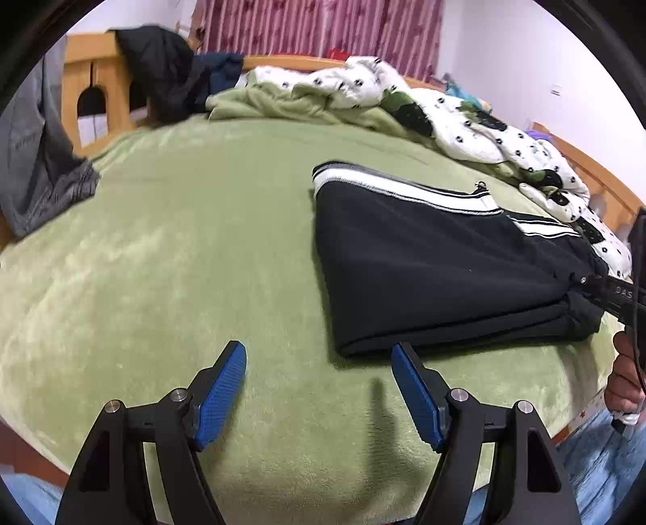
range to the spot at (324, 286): 18.3 centimeters
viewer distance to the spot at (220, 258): 18.9 centimeters
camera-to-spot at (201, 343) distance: 13.5 centimeters
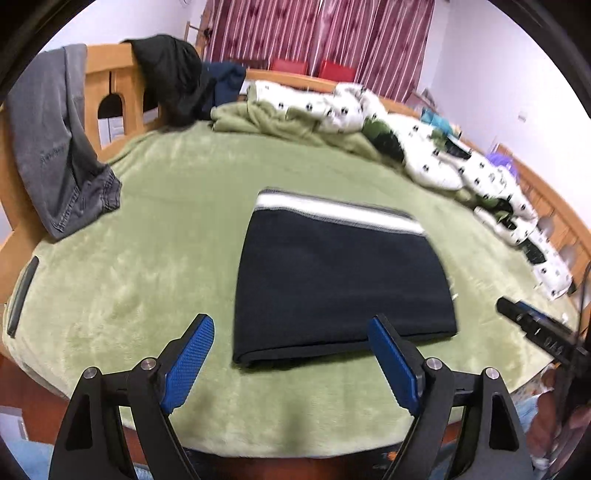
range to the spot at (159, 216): 36.0 centimeters
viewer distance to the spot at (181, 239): 33.0 centimeters
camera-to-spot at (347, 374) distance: 23.0 centimeters
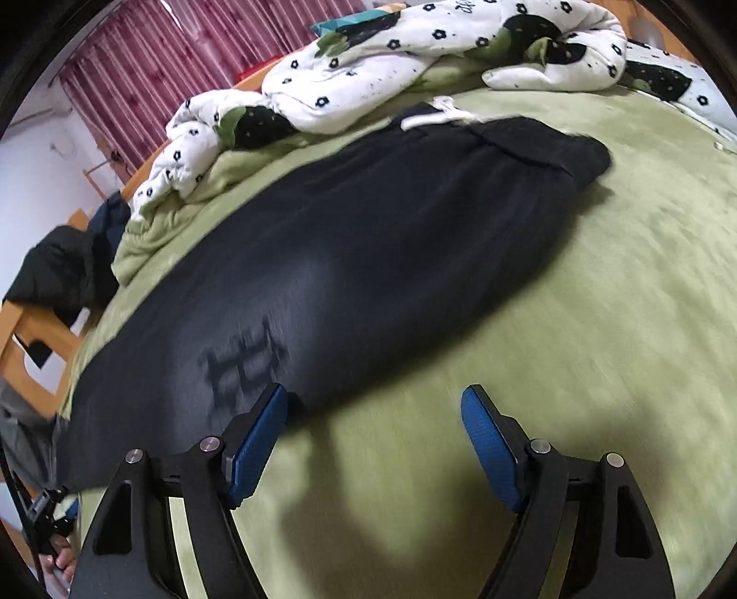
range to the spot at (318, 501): 10.4 centimeters
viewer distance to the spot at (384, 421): 11.6 centimeters
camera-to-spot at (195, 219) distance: 55.3 centimeters
